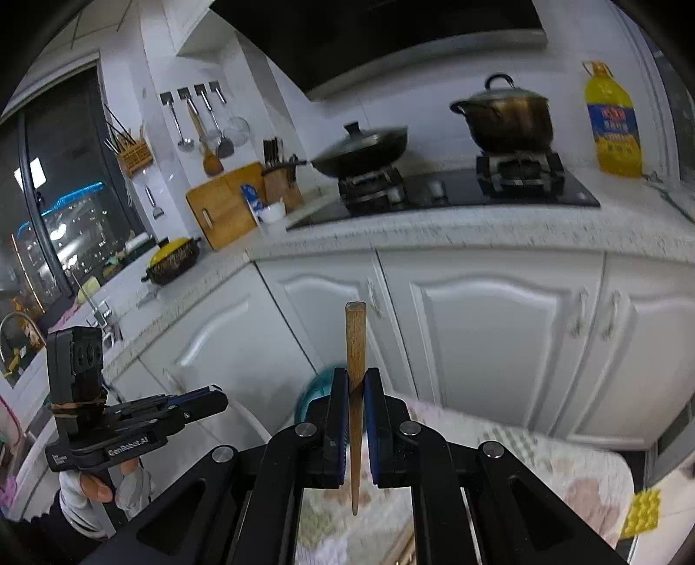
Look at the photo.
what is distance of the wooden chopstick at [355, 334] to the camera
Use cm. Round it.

12 centimeters.

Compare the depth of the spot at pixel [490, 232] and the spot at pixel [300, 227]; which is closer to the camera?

The spot at pixel [490, 232].

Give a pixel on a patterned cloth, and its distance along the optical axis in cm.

[544, 456], 26 centimeters

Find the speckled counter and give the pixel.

[478, 222]

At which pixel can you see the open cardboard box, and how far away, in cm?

This image doesn't seem to have an open cardboard box in it.

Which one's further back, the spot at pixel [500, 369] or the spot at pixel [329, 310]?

The spot at pixel [329, 310].

